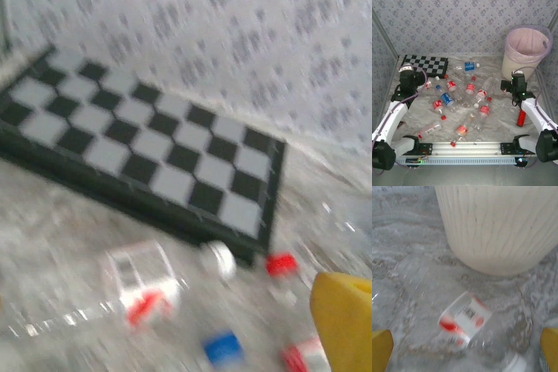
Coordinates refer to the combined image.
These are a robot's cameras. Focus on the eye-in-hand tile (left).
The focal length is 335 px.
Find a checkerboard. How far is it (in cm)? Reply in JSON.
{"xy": [135, 142], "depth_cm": 39.2}
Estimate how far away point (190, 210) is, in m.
0.351
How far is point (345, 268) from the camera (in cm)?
39.2
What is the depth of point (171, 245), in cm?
36.7
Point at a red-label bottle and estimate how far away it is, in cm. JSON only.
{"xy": [144, 282], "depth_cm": 27.3}
